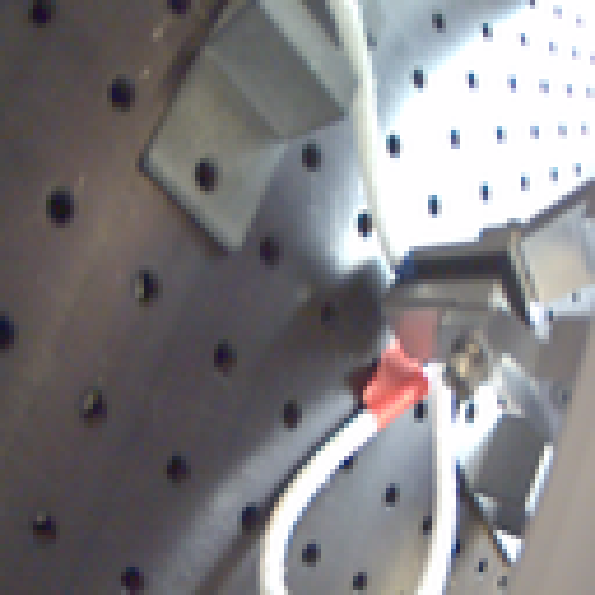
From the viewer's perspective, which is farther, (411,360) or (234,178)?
(411,360)

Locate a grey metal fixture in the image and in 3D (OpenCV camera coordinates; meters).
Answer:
(257,95), at (-0.011, -0.039, 0.118)

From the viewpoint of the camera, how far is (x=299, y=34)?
100 millimetres

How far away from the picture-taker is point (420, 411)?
175 millimetres

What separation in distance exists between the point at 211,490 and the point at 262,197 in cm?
6.0

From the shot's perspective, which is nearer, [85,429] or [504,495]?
[85,429]

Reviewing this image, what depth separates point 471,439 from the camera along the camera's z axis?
0.18 m

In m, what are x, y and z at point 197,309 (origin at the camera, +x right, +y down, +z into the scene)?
(-0.026, 0.001, 0.119)

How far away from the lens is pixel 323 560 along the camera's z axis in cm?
14.5

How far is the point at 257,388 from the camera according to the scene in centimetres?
13.0

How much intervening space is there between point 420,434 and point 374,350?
0.04 metres

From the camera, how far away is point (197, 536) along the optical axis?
0.395 ft

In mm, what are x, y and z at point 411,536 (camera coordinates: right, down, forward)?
(40, 65, 169)

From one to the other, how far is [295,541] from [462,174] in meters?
0.12

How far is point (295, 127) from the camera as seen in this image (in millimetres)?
122

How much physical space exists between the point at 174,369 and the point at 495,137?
0.16 metres

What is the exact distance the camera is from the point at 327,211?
142 millimetres

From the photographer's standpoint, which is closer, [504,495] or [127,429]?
[127,429]
